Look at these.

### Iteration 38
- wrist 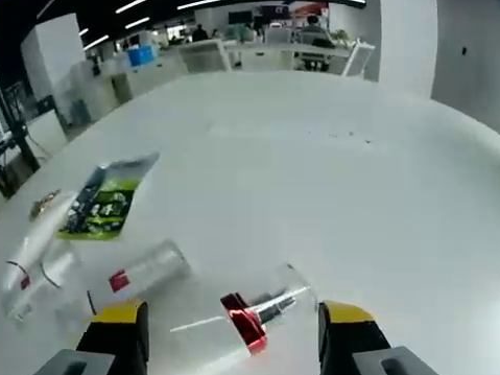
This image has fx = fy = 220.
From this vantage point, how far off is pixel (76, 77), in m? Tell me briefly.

Pixel (76, 77) appears at a camera distance of 2.50 metres.


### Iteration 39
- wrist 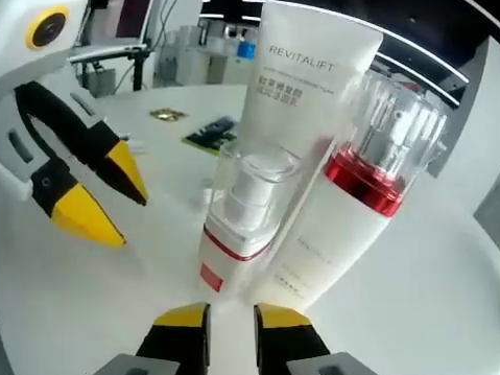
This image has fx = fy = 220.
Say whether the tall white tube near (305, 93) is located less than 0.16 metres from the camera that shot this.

yes

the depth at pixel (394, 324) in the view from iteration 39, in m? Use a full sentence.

The distance from the camera to pixel (394, 324) in the view from iteration 39 is 0.16 metres.

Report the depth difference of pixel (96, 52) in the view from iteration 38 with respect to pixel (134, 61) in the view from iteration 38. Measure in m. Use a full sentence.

Compared with pixel (134, 61) in the view from iteration 38, pixel (96, 52) in the view from iteration 38 is farther from the lens by 1.07 metres.

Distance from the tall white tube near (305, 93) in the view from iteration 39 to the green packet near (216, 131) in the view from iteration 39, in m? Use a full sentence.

The vector from the green packet near (216, 131) in the view from iteration 39 to the tall white tube near (305, 93) in the view from iteration 39 has a length of 0.30 metres.

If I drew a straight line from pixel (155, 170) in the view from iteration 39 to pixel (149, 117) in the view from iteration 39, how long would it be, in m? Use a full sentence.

The vector from pixel (155, 170) in the view from iteration 39 to pixel (149, 117) in the view from iteration 39 has a length of 0.19 metres.

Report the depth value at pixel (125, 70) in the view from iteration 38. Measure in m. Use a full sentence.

The distance between the lens and pixel (125, 70) in the view from iteration 38 is 2.28 metres.

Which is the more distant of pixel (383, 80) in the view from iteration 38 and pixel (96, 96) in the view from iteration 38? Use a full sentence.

Between pixel (383, 80) in the view from iteration 38 and pixel (96, 96) in the view from iteration 38, the object deeper in the scene is pixel (96, 96) in the view from iteration 38.

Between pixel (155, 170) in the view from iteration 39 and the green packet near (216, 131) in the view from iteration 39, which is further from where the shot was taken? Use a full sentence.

From the camera's viewpoint, the farther of the green packet near (216, 131) in the view from iteration 39 and pixel (155, 170) in the view from iteration 39 is the green packet near (216, 131) in the view from iteration 39.

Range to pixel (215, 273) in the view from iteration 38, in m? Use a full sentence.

Relative to the camera, pixel (215, 273) in the view from iteration 38 sits at a depth of 0.16 metres.

